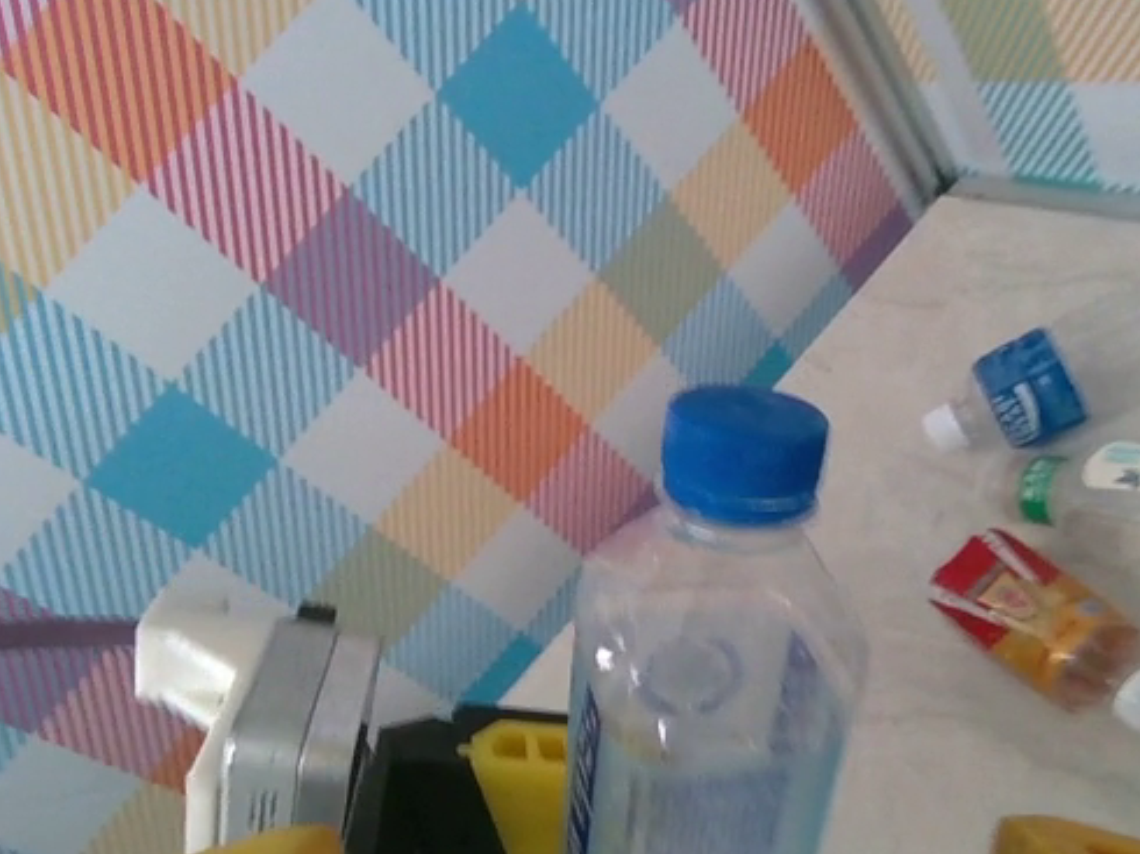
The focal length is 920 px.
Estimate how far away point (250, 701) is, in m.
0.170
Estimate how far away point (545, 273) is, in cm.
69.5
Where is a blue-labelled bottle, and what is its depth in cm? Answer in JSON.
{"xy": [1129, 347], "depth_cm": 52.3}
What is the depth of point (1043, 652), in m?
0.443
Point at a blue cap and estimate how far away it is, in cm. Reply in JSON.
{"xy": [741, 447], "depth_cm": 16.6}
